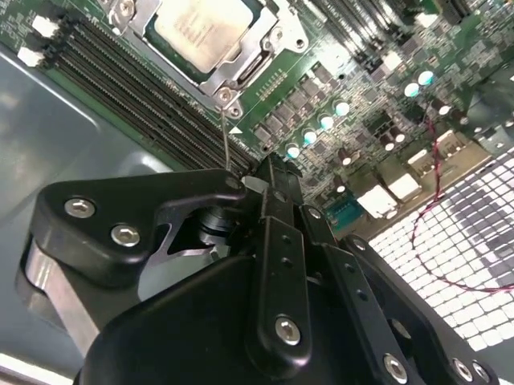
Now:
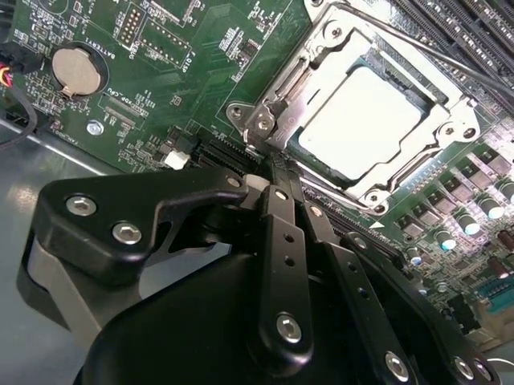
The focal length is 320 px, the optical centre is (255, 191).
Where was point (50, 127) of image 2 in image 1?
out of view
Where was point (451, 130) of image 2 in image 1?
[280, 35]
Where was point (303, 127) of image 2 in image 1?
[157, 14]
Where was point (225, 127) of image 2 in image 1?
[96, 10]
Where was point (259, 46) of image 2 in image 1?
out of view
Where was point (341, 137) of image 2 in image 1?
[189, 28]
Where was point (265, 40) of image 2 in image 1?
out of view
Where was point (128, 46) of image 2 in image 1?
out of view
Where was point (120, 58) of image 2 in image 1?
out of view
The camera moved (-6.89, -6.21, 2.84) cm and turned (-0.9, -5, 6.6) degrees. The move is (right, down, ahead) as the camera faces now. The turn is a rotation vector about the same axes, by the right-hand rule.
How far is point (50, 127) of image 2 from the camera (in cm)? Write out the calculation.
Same point in image 1: out of view, so can't triangulate
Depth by eye ~ 15.3 cm
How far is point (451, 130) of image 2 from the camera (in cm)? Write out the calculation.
Same point in image 1: (280, 35)
Lens distortion: small
Without the rotation = (280, 35) rotated by (0.9, 5, -6.6) degrees = (290, 24)
Shift in x = 290 - 451 = -161 px
Pixels from centre = 290 - 255 = 35 px
Depth = (focal length * move right - pixels from centre * move ahead) / shift = (320 * (-6.89) - 35 * 2.84) / (-161) = (-2204.8 - 99.4) / (-161) = -2304.2 / (-161) = 14.3 cm
